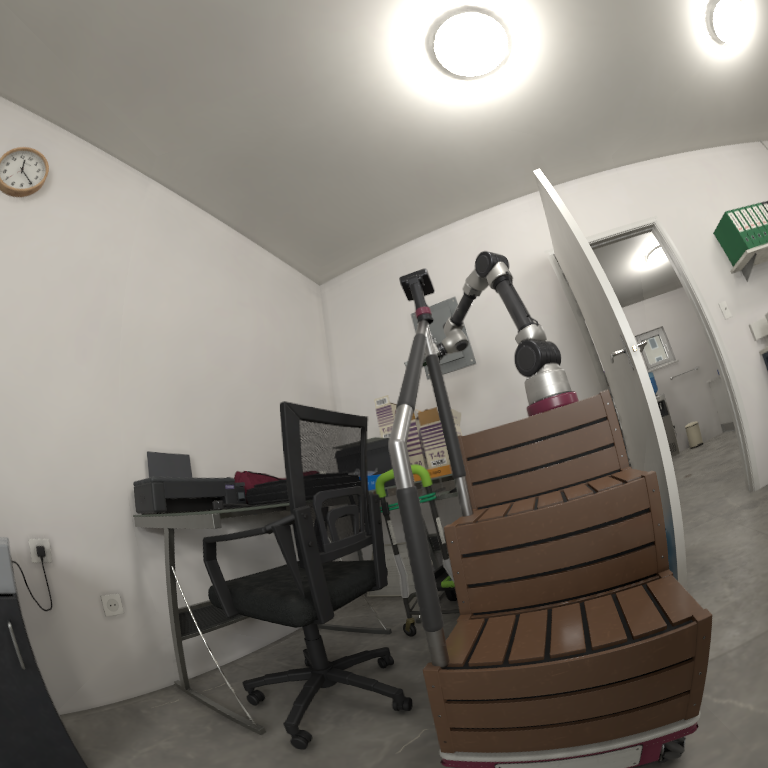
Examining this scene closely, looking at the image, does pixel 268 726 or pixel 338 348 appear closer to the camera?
pixel 268 726

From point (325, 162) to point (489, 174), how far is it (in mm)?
1148

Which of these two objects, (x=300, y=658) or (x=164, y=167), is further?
(x=164, y=167)

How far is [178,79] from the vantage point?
932mm

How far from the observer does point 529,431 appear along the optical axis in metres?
0.908

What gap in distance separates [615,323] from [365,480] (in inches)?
44.51

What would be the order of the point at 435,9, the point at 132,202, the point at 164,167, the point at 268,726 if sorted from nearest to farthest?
the point at 268,726 < the point at 435,9 < the point at 132,202 < the point at 164,167

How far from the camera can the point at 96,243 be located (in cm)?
108.6

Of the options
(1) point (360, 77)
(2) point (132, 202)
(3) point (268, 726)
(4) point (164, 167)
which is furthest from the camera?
(4) point (164, 167)

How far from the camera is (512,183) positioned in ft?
6.865

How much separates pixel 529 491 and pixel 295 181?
6.880ft

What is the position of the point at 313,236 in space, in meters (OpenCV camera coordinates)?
(-0.535, -1.120, 2.356)

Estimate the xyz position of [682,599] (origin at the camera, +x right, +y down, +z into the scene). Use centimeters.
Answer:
(52.4, 37.8, 33.5)

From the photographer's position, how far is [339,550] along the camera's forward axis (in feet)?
2.745

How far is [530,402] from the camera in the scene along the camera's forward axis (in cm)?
101.8

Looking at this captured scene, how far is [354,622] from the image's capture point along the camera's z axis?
1.544 m

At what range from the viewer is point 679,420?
12.888 ft

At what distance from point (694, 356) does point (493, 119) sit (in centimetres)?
523.4

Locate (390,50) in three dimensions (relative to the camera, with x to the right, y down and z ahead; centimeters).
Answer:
(3.2, -164.0, 107.8)

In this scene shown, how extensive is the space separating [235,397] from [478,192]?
7.160ft

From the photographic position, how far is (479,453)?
96.4 cm

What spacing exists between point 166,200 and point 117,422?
1.368 m
